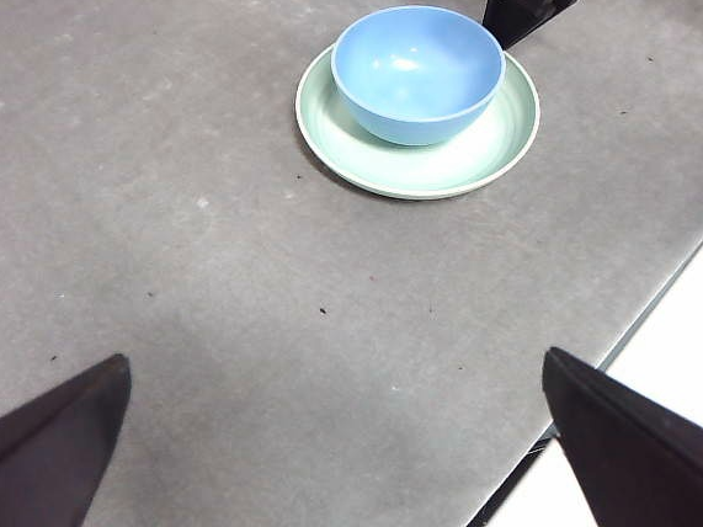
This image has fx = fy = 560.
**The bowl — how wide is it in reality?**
Roughly 13.2 centimeters

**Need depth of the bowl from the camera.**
Roughly 49.5 centimeters

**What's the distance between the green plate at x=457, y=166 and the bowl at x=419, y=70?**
Roughly 10.8 centimeters

